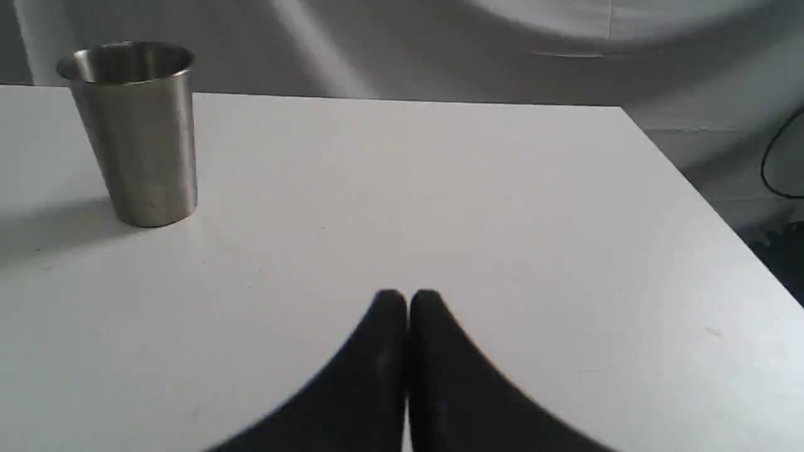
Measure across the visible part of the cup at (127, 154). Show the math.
Real span: about 13.9 cm
Edge pixels: (124, 42), (129, 225)
Span in the image = sqrt((129 - 124)^2 + (225 - 42)^2) = 183 px
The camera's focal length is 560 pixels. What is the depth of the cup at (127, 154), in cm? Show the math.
Depth = focal length * real span / span in the image = 560 * 13.9 / 183 = 42.5 cm
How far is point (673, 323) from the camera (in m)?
0.404
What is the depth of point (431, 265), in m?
0.429
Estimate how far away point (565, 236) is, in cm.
48.3
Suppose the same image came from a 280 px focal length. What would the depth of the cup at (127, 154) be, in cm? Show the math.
Depth = focal length * real span / span in the image = 280 * 13.9 / 183 = 21.3 cm
